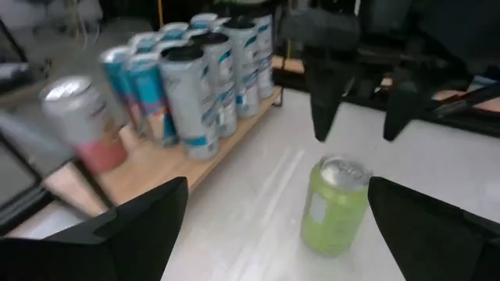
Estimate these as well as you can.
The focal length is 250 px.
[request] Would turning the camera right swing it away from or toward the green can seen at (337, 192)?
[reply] toward
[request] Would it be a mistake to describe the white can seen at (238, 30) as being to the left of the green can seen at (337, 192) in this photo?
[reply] no
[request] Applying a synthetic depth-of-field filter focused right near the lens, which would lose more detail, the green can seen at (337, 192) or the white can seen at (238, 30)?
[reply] the white can
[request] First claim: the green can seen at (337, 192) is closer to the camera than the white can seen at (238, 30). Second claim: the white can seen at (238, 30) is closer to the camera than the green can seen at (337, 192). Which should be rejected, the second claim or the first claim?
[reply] the second claim
